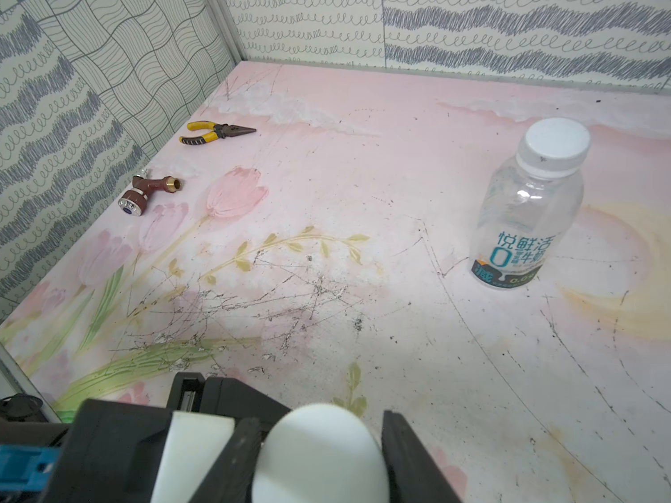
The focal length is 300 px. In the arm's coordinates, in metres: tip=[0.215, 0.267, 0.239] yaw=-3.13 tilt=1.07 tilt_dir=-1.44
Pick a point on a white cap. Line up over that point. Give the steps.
White cap: at (555, 141)
Where the gripper would land: (320, 431)
Offset right in the image ≈ 0.153 m
Offset up in the image ≈ 0.167 m
Image right, in the arm's axes = (cos(yaw), sin(yaw)) = (cos(-3.13), sin(-3.13)) = (-1.000, -0.012)
Image up, in the arm's axes = (-sin(yaw), cos(yaw)) = (0.012, -1.000)
Move = offset right × image right + offset up × image up = 0.153 × (-1.000, -0.012) + 0.167 × (0.012, -1.000) = (-0.151, -0.169) m
Goal = tip + move = (0.215, 0.267) + (-0.151, -0.169) = (0.064, 0.098) m
Distance to move = √((-0.151)² + (-0.169)²) = 0.227 m
Lined up before moving (within 0.02 m)? 0.227 ≥ 0.02, so no
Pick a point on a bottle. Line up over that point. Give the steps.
Bottle: at (534, 195)
Where the gripper would land: (320, 431)
Offset right in the image ≈ 0.146 m
Offset up in the image ≈ 0.154 m
Image right, in the arm's axes = (cos(yaw), sin(yaw)) = (cos(-3.13), sin(-3.13)) = (-1.000, -0.012)
Image up, in the arm's axes = (-sin(yaw), cos(yaw)) = (0.012, -1.000)
Move = offset right × image right + offset up × image up = 0.146 × (-1.000, -0.012) + 0.154 × (0.012, -1.000) = (-0.144, -0.156) m
Goal = tip + move = (0.215, 0.267) + (-0.144, -0.156) = (0.071, 0.111) m
Distance to move = √((-0.144)² + (-0.156)²) = 0.212 m
Lined up before moving (within 0.02 m)? 0.212 ≥ 0.02, so no
